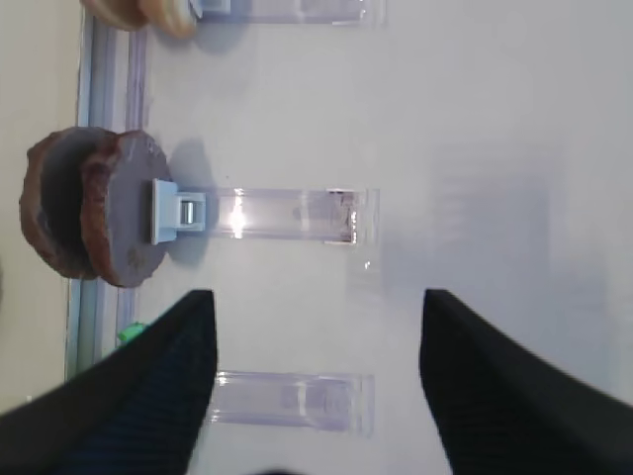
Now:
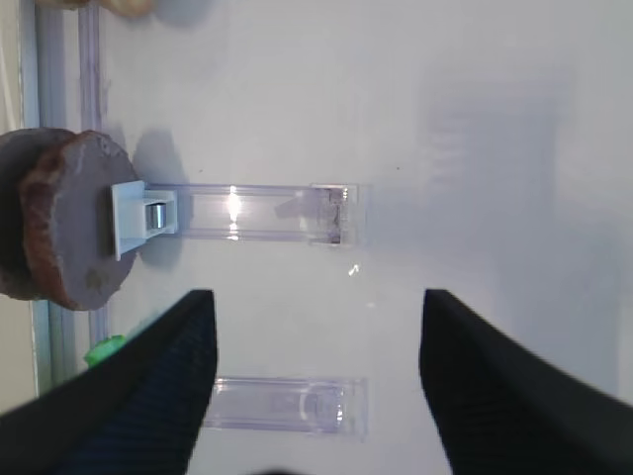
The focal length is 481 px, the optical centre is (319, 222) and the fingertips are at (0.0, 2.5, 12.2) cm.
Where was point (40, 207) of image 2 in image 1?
[99, 182]
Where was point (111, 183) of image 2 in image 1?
[153, 178]
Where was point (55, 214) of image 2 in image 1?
[110, 191]
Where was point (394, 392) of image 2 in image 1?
[399, 389]
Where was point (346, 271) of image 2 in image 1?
[355, 270]
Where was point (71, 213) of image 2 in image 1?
[121, 194]
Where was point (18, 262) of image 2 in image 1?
[70, 239]
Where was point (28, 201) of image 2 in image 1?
[89, 178]
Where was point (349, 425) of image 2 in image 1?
[356, 421]
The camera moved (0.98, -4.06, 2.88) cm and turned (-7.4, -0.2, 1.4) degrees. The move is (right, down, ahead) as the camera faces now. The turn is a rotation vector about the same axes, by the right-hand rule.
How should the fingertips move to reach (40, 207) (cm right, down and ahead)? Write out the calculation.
In image 1: (99, 182)
Lens distortion: small
With the camera's turn undone = (99, 182) rotated by (7.4, 0.2, -1.4) degrees = (95, 124)
Disparity in y = 124 − 207 = -83 px
Pixels from centre = 124 − 222 = -98 px
Depth = (focal length × move down − pixels from centre × move ahead) / disparity = (481 × (-4.06) − (-98) × 2.88) / (-83) = (-1952.86 − (-282.24)) / (-83) = -1670.62 / (-83) = 20.1 cm
Right of the camera ≈ -11.5 cm
Down from the camera ≈ -0.6 cm
Offset = (right, down, depth) − fingertips = (-11.5, -0.6, 20.1) − (0.0, 2.5, 12.2) = (-11.5, -3.1, 7.9) cm
Would closing now pinch that exact spot? no
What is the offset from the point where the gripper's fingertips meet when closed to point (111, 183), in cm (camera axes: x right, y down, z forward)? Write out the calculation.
In image 1: (153, 178)
Lens distortion: small
With the camera's turn undone = (153, 178) rotated by (7.4, 0.2, -1.4) degrees = (150, 119)
Disparity in y = 119 − 183 = -64 px
Pixels from centre = 119 − 222 = -103 px
Depth = (focal length × move down − pixels from centre × move ahead) / disparity = (481 × (-4.06) − (-103) × 2.88) / (-64) = (-1952.86 − (-296.64)) / (-64) = -1656.22 / (-64) = 25.9 cm
Right of the camera = (x − centre x) × depth / focal length = (111 − 319) × 25.9 / 481 = -11.2 cm
Down from the camera = (y − centre y) × depth / focal length = (183 − 222) × 25.9 / 481 = -2.1 cm
Offset = (right, down, depth) − fingertips = (-11.2, -2.1, 25.9) − (0.0, 2.5, 12.2) = (-11.2, -4.6, 13.7) cm
Would closing now pinch that exact spot? no
